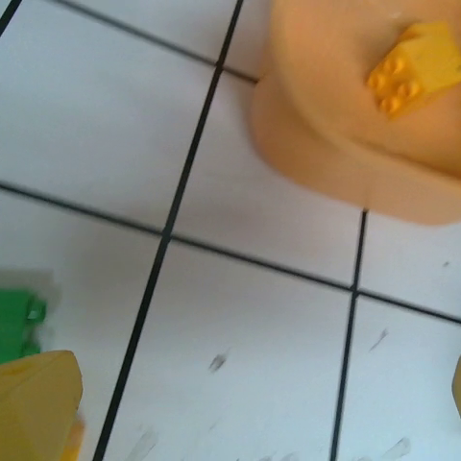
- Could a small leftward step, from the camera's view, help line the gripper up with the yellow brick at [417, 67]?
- no
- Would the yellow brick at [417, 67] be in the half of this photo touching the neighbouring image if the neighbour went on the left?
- no
